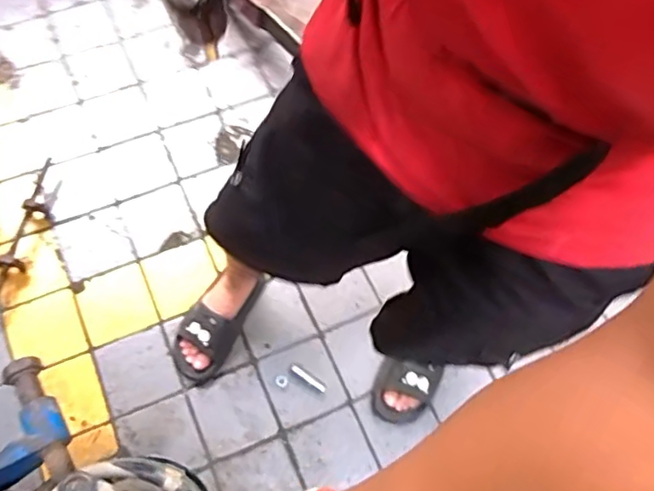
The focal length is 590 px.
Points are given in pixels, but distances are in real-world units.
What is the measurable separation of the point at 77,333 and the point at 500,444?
1110mm

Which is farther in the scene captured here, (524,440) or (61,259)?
(61,259)

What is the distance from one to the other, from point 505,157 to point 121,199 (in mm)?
1103

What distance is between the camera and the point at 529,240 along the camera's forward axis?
0.54 metres

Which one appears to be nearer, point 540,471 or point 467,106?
point 540,471

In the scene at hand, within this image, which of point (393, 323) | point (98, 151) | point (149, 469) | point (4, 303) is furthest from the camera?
point (98, 151)

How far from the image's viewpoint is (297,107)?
581 millimetres

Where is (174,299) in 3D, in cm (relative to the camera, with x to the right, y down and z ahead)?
(-33.5, 11.9, 125.6)

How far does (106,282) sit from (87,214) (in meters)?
0.18

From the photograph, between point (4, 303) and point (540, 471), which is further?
point (4, 303)

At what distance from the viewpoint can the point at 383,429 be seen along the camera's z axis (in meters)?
1.20

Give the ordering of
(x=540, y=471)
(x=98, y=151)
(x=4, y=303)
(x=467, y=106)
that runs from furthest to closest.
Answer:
(x=98, y=151) → (x=4, y=303) → (x=467, y=106) → (x=540, y=471)

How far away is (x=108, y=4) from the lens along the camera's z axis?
4.986 feet

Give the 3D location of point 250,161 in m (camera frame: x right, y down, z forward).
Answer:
(-0.092, -0.100, 0.687)

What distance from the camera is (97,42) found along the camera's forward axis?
4.861 ft

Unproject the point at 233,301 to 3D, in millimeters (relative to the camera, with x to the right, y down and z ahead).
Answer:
(-190, 113, 1167)

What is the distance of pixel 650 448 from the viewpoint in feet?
0.72

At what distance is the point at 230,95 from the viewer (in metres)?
1.46

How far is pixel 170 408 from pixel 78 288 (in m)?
0.34

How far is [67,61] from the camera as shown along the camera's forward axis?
4.764 feet

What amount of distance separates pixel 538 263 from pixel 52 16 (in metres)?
1.45

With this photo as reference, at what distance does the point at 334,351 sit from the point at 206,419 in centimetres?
30.2

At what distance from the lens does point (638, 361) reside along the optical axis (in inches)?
9.21
